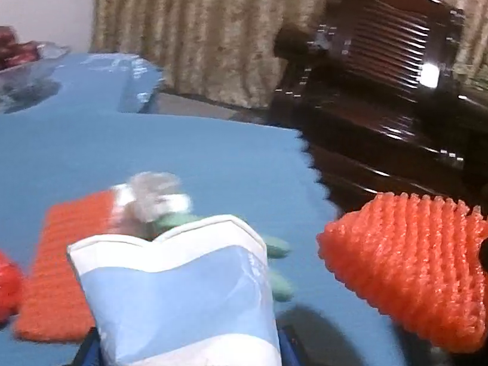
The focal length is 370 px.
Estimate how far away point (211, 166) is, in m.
0.45
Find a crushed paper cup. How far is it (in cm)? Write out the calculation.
Pixel: (182, 307)
Endpoints: (101, 346), (274, 318)
Span in the image = √((274 - 101)² + (346 - 318)²) = 175 px
True span ≈ 5.2 cm
Distance = focal length × true span / span in the image = 370 × 5.2 / 175 = 11.0 cm
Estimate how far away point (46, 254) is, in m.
0.27
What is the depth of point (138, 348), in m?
0.10
